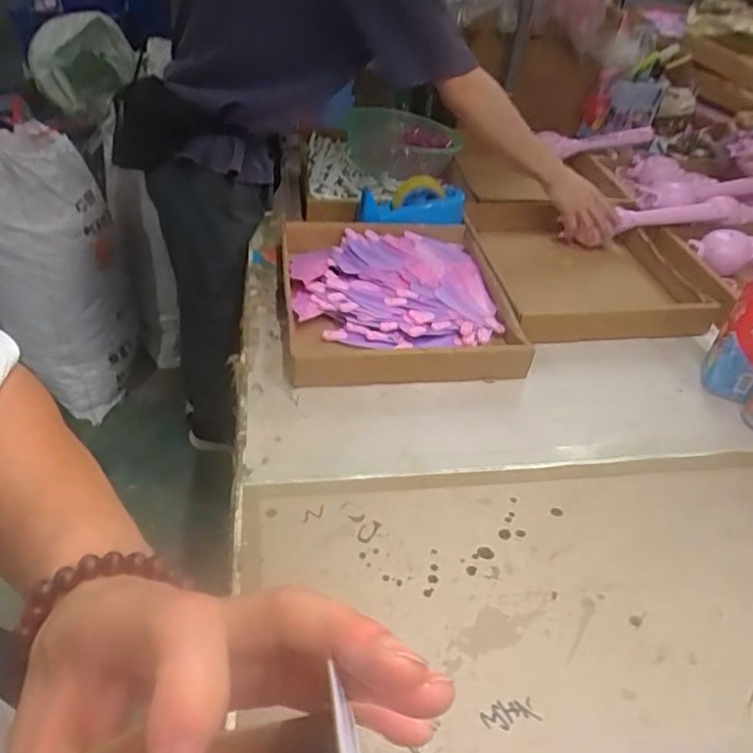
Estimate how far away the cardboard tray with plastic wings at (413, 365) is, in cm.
96.3
